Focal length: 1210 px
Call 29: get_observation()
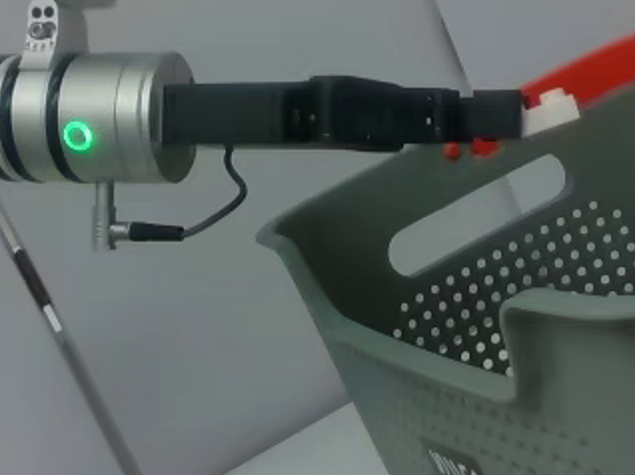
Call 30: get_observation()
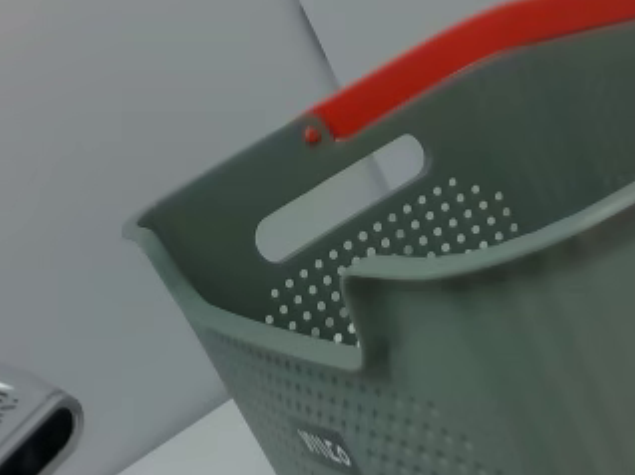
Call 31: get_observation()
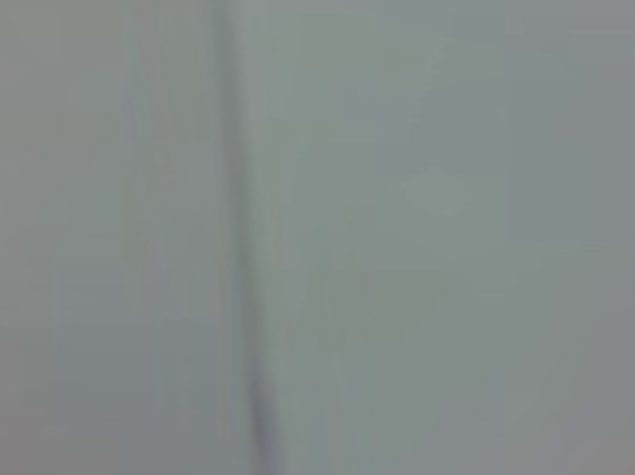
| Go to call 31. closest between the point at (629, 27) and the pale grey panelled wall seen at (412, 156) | The point at (629, 27) |
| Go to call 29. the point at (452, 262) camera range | 66 centimetres |
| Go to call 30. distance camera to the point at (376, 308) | 36 centimetres |
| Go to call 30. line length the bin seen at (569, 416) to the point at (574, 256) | 5 centimetres |
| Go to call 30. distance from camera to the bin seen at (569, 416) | 33 centimetres |
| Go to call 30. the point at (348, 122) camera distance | 67 centimetres |
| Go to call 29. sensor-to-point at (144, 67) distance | 51 centimetres |
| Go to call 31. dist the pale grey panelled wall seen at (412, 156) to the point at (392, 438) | 16 centimetres |
